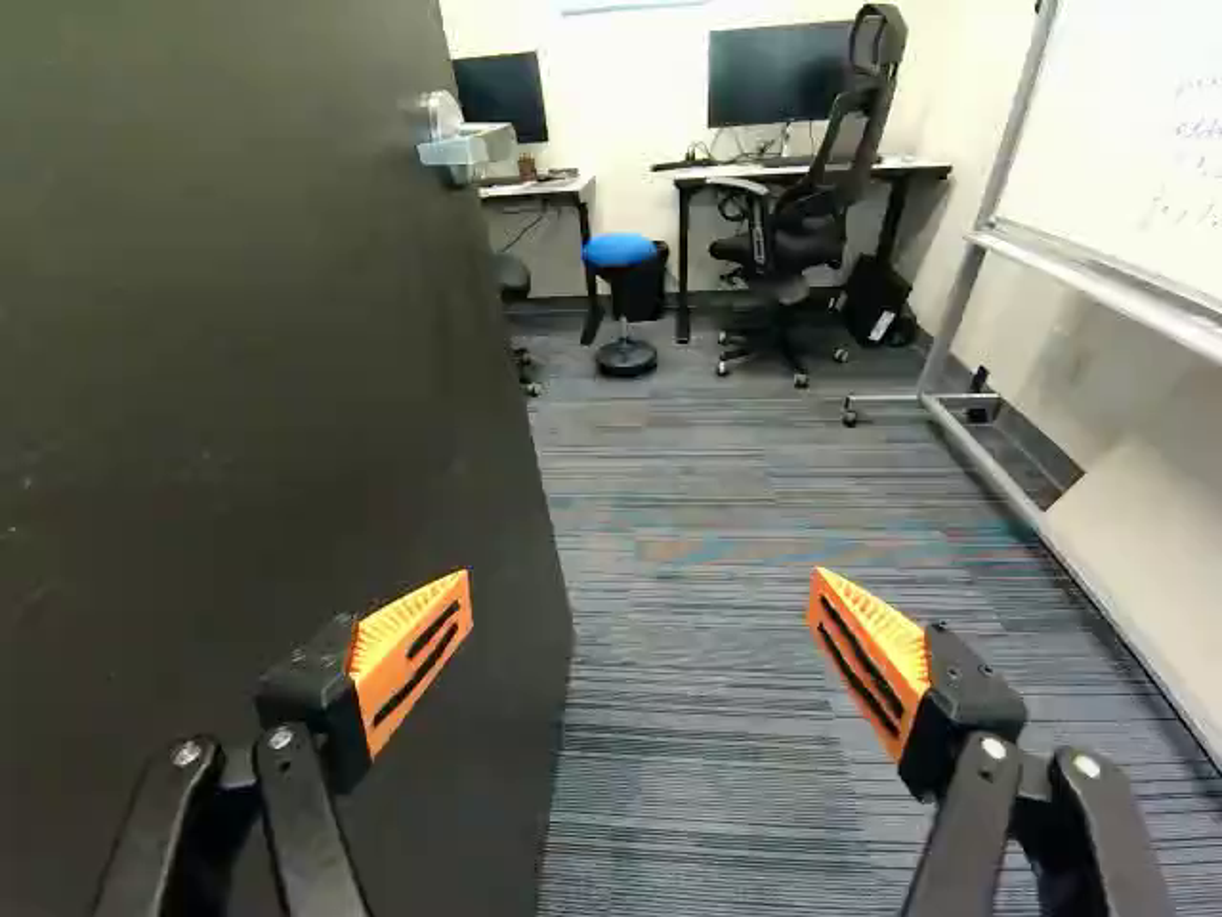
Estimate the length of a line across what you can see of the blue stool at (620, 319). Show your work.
Real size: about 61.4 cm
Edge pixels: (620, 234), (620, 377)
Apparent size = 377 - 234 = 143 px
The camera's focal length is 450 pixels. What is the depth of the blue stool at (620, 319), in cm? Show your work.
Distance = focal length * real size / apparent size = 450 * 61.4 / 143 = 193.2 cm
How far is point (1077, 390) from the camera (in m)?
1.356
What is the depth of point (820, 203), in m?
1.705
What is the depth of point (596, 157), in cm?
247.8
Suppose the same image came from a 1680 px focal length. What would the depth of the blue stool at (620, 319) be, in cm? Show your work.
Distance = focal length * real size / apparent size = 1680 * 61.4 / 143 = 721.3 cm
